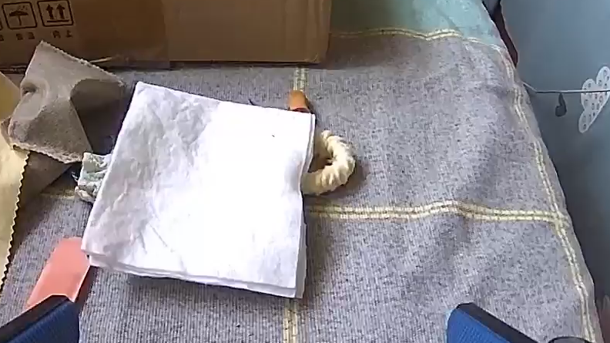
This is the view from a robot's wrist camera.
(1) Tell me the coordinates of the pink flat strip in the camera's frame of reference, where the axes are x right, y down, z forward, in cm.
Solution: [-9.4, 4.5, 25.2]
